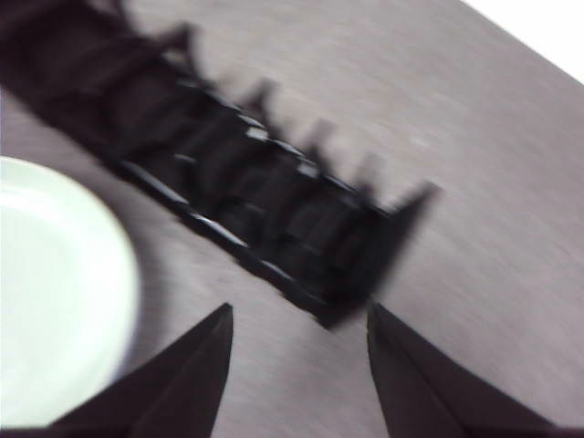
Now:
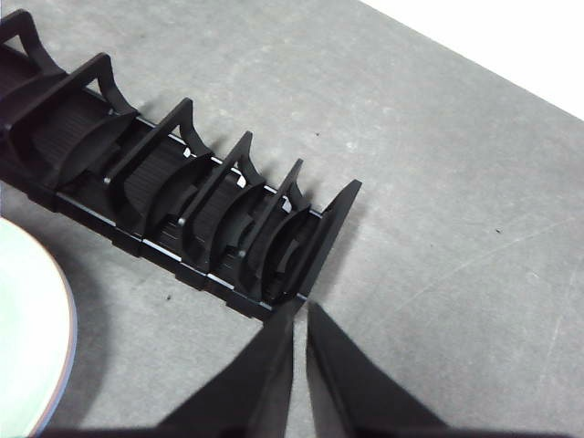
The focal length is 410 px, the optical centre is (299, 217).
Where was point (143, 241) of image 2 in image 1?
[209, 222]
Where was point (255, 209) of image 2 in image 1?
[318, 200]
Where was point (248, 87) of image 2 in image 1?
[320, 69]
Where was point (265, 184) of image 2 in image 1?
[329, 174]
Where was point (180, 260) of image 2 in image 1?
[244, 245]
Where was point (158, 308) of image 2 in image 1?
[212, 289]
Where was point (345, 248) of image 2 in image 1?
[404, 251]
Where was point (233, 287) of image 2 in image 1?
[291, 279]
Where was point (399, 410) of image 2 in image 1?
on the gripper
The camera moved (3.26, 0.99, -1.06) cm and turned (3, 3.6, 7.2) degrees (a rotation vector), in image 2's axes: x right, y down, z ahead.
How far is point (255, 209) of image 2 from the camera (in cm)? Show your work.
Same point in image 1: (318, 200)
Lens distortion: small
With the camera's turn undone = (318, 200) rotated by (-3, -3.6, -7.2) degrees = (291, 221)
Parallax in x = 291 − 255 = 36 px
Pixels from centre = 291 − 299 = -8 px
Depth = (focal length × move right − pixels from centre × move ahead) / parallax = (410 × 3.26 − (-8) × (-1.06)) / 36 = (1336.6 − 8.48) / 36 = 1328.12 / 36 = 36.9 cm
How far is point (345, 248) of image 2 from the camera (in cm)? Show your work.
Same point in image 1: (404, 251)
Lens distortion: small
With the camera's turn undone = (404, 251) rotated by (-3, -3.6, -7.2) degrees = (382, 260)
Parallax in x = 382 − 345 = 37 px
Pixels from centre = 382 − 299 = 83 px
Depth = (focal length × move right − pixels from centre × move ahead) / parallax = (410 × 3.26 − 83 × (-1.06)) / 37 = (1336.6 − (-87.98)) / 37 = 1424.58 / 37 = 38.5 cm
